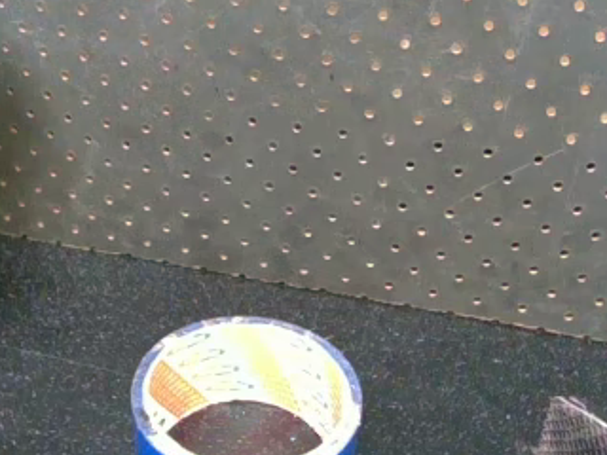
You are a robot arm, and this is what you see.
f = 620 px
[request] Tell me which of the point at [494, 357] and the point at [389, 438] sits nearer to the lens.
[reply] the point at [389, 438]
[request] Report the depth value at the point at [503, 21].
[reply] around 30.8 cm
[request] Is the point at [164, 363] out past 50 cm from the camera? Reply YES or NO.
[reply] NO
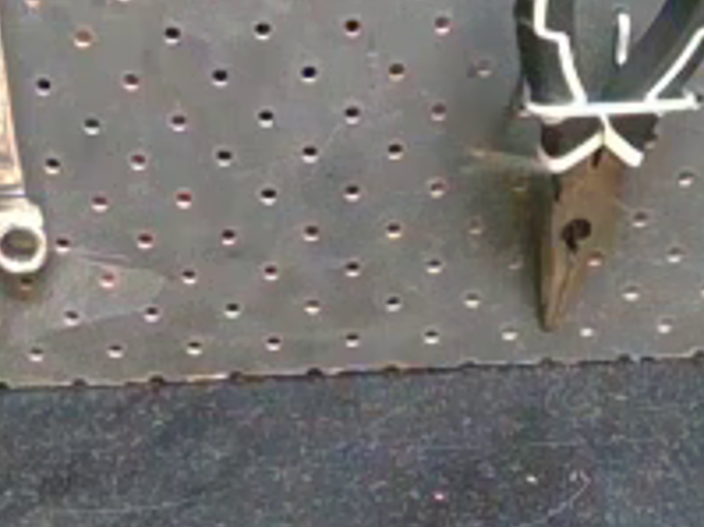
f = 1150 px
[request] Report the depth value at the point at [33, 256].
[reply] around 35.3 cm
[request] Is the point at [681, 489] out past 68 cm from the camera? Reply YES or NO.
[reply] NO
